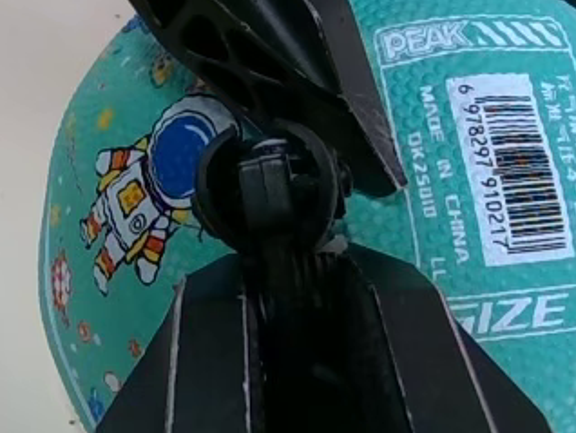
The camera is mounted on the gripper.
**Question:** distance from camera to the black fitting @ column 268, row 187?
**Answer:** About 8.8 centimetres.

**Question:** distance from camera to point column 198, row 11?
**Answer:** About 10.6 centimetres.

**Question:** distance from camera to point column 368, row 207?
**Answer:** About 10.6 centimetres.

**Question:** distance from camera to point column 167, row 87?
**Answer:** About 12.1 centimetres.

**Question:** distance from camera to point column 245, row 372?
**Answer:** About 7.0 centimetres.

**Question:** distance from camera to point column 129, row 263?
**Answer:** About 11.6 centimetres.

